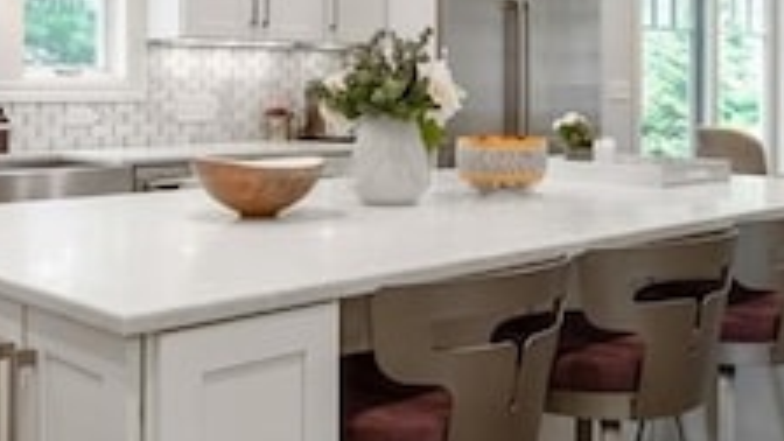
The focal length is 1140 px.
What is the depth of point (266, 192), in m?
2.416
